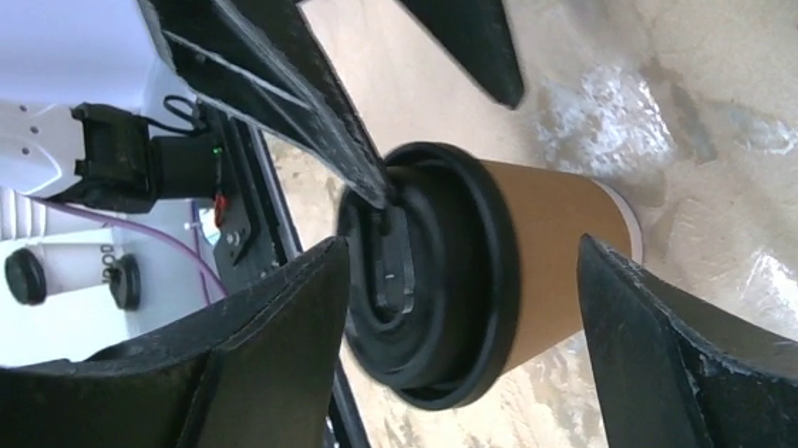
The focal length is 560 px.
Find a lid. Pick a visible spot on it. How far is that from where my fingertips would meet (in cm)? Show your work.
Where the fingertips would meet: pixel (461, 248), depth: about 14.9 cm
Lid: pixel (434, 258), depth: about 15.9 cm
Forward = object depth - fingertip depth = 15.9 - 14.9 = 1.0 cm
Right of the fingertips: about -0.8 cm
Down from the fingertips: about 0.4 cm
Distance = sqrt(forward^2 + right^2 + down^2) = sqrt(1.0^2 + (-0.8)^2 + 0.4^2) = 1.3 cm
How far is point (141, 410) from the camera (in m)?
0.055
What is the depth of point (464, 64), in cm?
20.1
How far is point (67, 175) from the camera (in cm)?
43.4
